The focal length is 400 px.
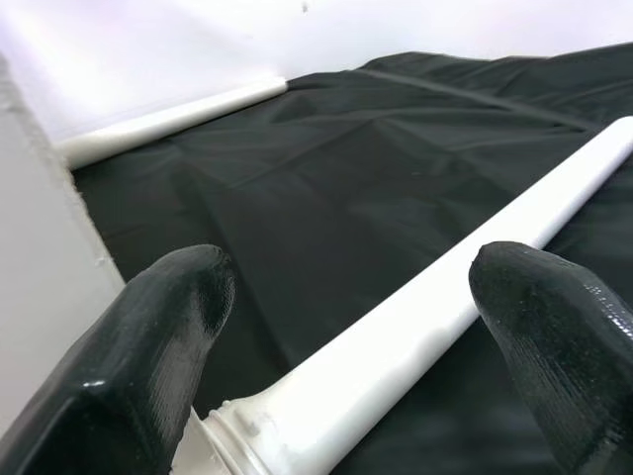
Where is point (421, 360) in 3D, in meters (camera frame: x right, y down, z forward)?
(0.038, 0.046, 0.152)

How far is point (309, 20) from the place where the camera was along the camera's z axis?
614mm

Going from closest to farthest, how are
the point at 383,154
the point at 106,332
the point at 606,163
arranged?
the point at 106,332, the point at 606,163, the point at 383,154

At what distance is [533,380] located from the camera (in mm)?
75

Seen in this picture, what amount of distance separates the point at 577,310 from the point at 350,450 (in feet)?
0.349

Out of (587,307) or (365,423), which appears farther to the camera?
(365,423)

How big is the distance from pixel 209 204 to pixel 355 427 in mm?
253

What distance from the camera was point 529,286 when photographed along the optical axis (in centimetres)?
7.8

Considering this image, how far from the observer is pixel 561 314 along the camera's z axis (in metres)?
0.069

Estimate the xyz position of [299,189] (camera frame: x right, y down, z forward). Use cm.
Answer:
(-1.7, -3.9, 33.8)

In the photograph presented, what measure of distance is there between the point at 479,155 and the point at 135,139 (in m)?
0.409

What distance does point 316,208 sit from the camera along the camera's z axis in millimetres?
308

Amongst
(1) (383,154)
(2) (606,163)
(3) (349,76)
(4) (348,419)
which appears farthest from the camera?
(3) (349,76)

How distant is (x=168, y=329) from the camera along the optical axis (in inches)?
2.57

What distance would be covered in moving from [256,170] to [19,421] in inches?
13.52

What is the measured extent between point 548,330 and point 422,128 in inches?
14.31

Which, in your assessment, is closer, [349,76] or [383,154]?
[383,154]

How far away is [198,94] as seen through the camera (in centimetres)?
58.9

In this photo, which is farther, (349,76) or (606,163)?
(349,76)

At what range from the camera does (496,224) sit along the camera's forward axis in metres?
0.212

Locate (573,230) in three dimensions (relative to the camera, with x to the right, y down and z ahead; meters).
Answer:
(0.149, -0.004, 0.238)

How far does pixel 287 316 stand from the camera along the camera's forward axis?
0.216 m

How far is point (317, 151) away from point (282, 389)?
0.950 ft
